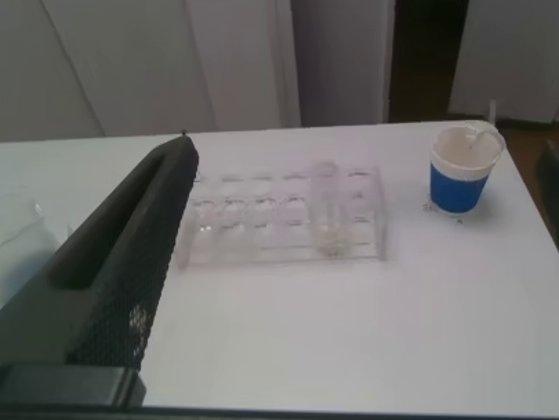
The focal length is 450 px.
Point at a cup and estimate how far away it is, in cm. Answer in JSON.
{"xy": [468, 145], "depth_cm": 52.0}
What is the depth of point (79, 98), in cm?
146.2
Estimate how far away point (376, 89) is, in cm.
129.7
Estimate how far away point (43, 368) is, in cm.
6.3
